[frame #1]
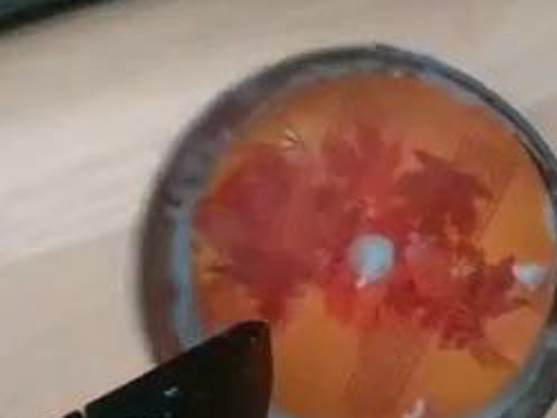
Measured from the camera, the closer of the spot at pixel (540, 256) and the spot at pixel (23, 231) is the spot at pixel (540, 256).
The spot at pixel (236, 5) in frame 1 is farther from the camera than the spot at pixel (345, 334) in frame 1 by 9 cm.
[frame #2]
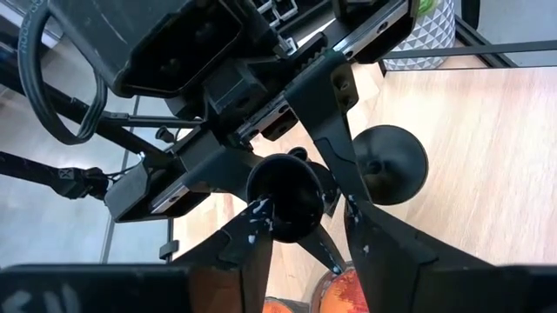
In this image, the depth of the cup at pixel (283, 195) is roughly 11 cm.
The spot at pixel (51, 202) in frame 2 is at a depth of 309 cm.
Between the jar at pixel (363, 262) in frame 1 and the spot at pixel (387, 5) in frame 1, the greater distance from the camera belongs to the spot at pixel (387, 5) in frame 1.
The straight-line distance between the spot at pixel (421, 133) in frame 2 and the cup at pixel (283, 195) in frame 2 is 26 cm.
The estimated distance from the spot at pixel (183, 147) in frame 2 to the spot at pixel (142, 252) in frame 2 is 213 cm.
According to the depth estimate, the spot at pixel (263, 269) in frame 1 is 13 cm from the camera.
